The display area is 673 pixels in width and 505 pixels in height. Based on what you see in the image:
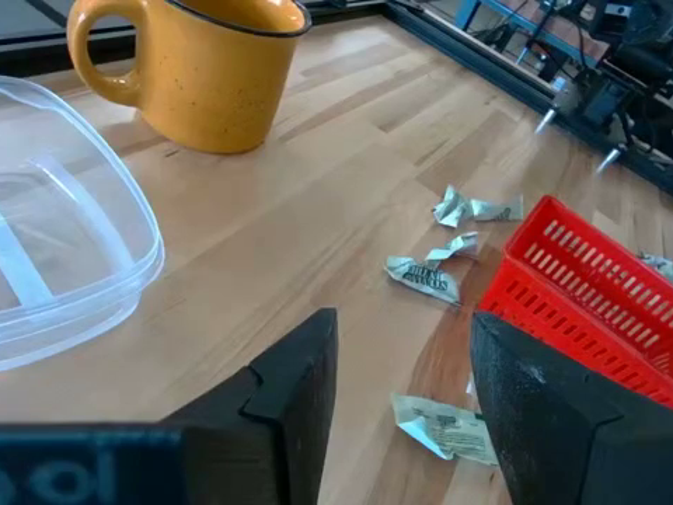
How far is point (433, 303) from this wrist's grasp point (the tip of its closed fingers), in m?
0.20

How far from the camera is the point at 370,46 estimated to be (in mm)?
598

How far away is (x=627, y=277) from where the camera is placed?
32.0 centimetres

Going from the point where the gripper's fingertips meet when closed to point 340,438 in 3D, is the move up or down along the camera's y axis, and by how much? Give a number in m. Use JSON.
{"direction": "down", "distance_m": 0.068}

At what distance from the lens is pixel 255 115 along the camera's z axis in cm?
32.3

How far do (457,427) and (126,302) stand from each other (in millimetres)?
176

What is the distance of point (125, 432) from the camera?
3.6 centimetres

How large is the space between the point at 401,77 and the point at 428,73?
66 millimetres

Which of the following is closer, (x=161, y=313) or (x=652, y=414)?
(x=652, y=414)

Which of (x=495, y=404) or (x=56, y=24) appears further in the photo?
(x=56, y=24)

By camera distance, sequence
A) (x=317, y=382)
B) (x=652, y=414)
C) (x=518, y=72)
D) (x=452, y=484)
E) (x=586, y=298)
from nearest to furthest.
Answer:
(x=652, y=414) → (x=317, y=382) → (x=452, y=484) → (x=586, y=298) → (x=518, y=72)

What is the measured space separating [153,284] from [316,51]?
382mm

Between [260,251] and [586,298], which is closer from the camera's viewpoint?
[260,251]

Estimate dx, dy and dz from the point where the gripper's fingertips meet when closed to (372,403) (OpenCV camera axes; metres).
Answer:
(0.001, 0.058, 0.125)

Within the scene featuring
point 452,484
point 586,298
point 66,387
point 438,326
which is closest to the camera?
point 66,387

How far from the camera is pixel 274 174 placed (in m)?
0.34

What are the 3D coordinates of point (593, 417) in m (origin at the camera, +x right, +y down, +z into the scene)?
(0.035, 0.022, 0.058)

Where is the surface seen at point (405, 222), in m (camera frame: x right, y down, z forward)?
(0.055, -0.023, 0.353)

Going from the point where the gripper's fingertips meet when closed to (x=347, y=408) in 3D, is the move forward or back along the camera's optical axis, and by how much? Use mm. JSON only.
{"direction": "forward", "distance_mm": 119}

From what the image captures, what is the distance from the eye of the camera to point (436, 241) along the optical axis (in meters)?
0.35

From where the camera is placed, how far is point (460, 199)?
15.52 inches

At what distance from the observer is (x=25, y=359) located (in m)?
0.20

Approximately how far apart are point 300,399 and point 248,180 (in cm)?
26.8

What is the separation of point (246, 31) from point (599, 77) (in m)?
0.57

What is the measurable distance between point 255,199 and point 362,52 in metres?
0.35

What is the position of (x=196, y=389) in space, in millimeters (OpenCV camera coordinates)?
(-63, 62, 210)

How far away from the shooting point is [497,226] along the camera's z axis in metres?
0.39
